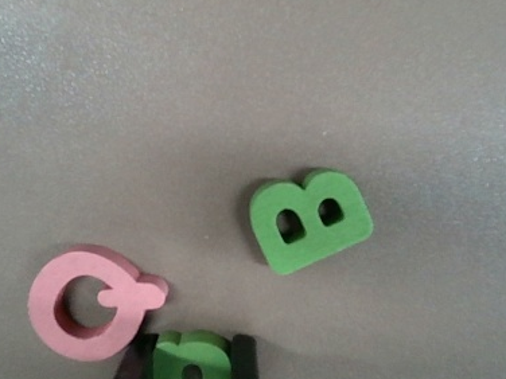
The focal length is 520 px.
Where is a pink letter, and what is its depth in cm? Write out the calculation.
Location: (133, 292)
Edge pixels: (49, 346), (127, 259)
Span in pixels = √((127 - 49)² + (346 - 259)²) = 117 px
Real span ≈ 3.4 cm
Depth = focal length · real span / span in pixels = 520 · 3.4 / 117 = 15.1 cm
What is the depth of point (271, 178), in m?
0.151
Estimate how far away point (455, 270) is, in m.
0.154
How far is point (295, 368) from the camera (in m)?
0.158
